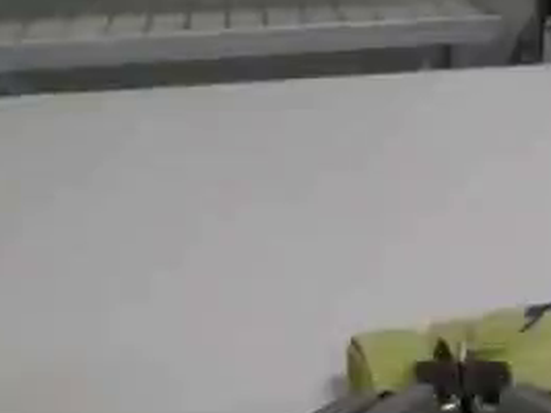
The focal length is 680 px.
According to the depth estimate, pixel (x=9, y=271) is 36.1 centimetres from the camera.
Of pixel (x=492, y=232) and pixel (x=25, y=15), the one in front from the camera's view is pixel (x=492, y=232).
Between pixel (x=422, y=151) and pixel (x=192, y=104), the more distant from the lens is pixel (x=192, y=104).
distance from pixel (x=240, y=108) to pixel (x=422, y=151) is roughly 16.5 centimetres
